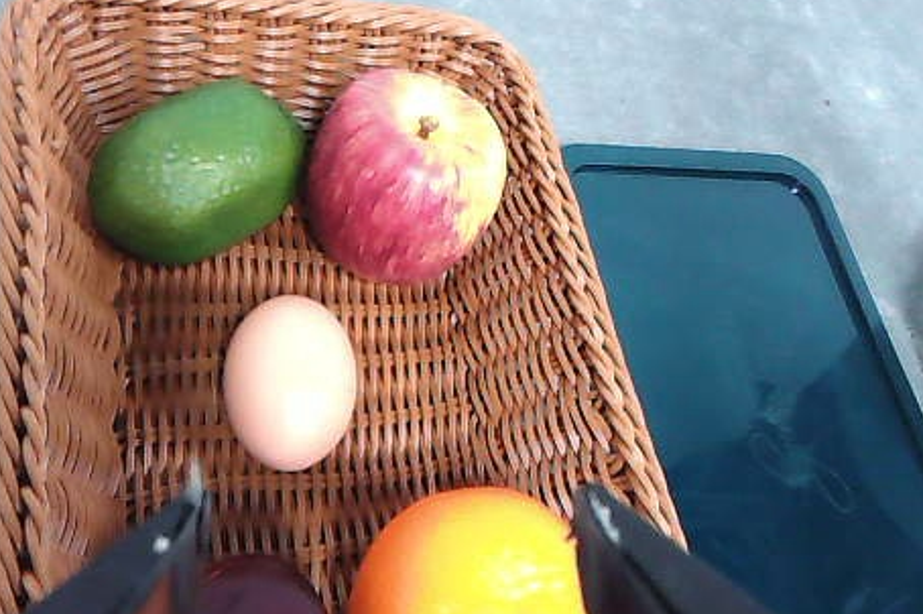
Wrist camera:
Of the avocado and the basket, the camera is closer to the avocado.
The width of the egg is 0.043 meters.
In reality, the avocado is 0.052 meters wide.
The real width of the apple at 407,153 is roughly 0.067 meters.
